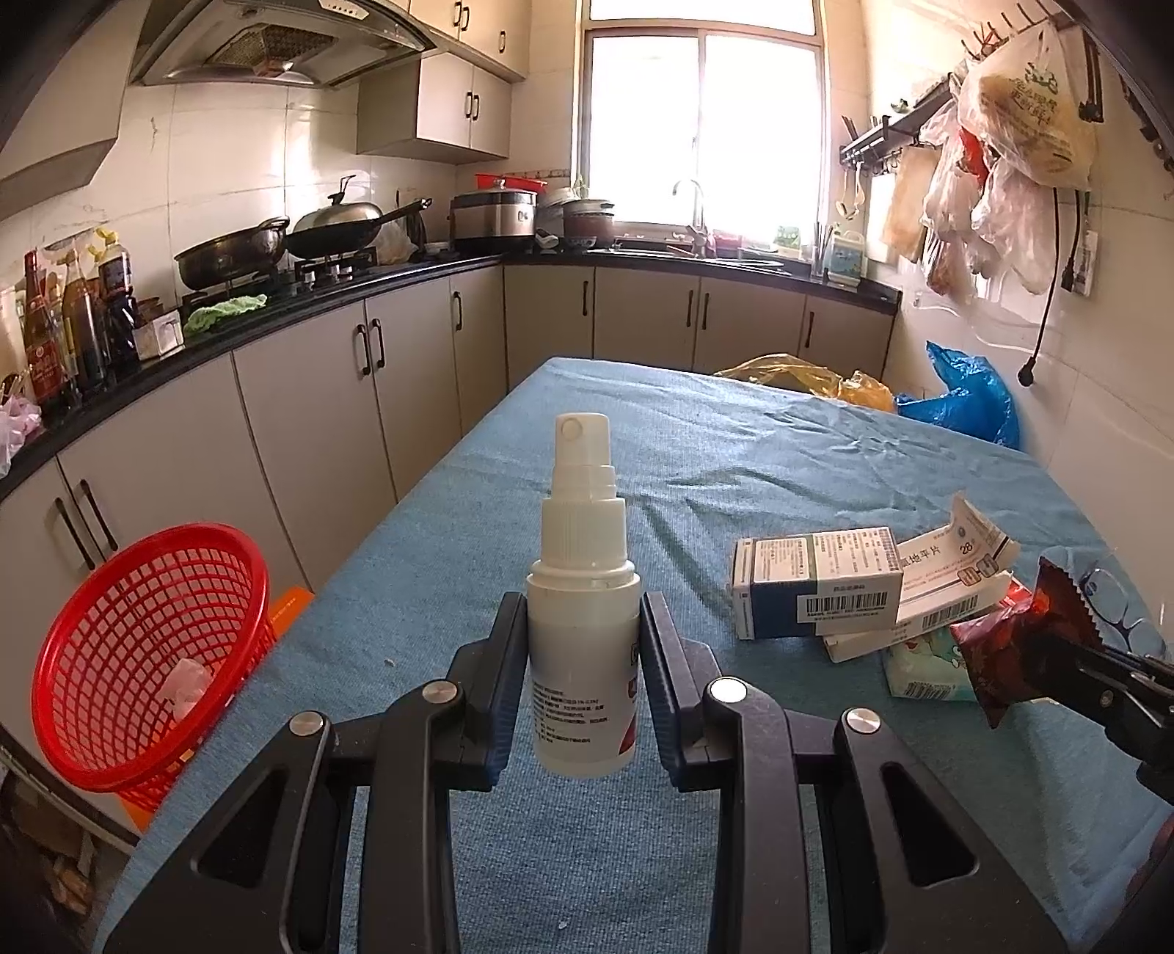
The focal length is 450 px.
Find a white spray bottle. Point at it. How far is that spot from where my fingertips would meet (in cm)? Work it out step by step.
Where the fingertips would meet: pixel (583, 605), depth ≈ 13.1 cm
White spray bottle: pixel (584, 624), depth ≈ 10.3 cm
Ahead = object depth - fingertip depth = 10.3 - 13.1 = -2.8 cm
Right of the fingertips ≈ 0.0 cm
Down from the fingertips ≈ -0.3 cm
Distance = sqrt(ahead^2 + right^2 + down^2) = sqrt((-2.8)^2 + 0.0^2 + (-0.3)^2) = 2.8 cm
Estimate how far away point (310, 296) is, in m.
0.777
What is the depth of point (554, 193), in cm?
167.5
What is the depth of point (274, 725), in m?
0.132
